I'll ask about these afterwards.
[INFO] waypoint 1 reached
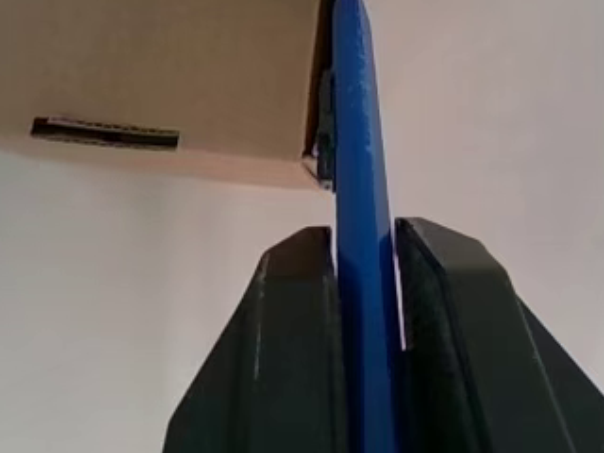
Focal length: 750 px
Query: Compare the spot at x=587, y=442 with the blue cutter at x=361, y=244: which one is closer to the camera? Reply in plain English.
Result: Closer: the spot at x=587, y=442
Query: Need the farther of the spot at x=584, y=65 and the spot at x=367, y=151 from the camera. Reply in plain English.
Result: The spot at x=584, y=65, by depth.
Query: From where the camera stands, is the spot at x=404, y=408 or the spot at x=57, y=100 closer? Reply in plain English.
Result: Closer: the spot at x=404, y=408
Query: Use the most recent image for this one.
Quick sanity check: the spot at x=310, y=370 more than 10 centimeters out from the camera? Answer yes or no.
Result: No
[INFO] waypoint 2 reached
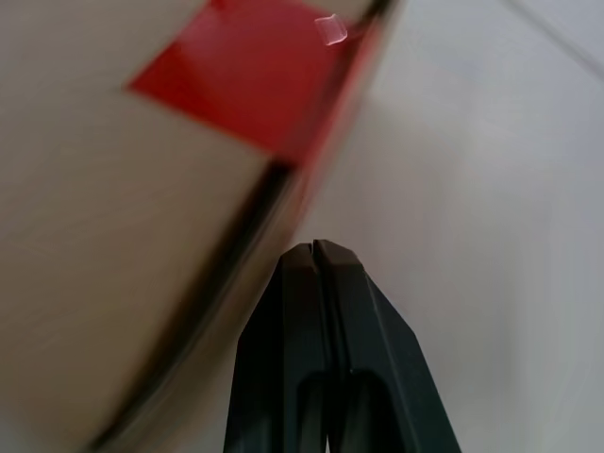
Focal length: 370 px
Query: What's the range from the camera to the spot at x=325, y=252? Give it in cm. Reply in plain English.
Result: That's 8.1 centimeters.
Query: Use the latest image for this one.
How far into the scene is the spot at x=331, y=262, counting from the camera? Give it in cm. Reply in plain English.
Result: I'd say 7.5 centimeters.
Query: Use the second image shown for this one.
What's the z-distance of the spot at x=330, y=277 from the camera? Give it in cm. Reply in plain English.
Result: It's roughly 7.1 centimeters from the lens.
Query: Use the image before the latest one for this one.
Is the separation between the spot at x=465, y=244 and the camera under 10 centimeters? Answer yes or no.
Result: Yes
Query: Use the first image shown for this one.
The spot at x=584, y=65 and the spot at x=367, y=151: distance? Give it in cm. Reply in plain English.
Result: Somewhere around 14.0 centimeters.
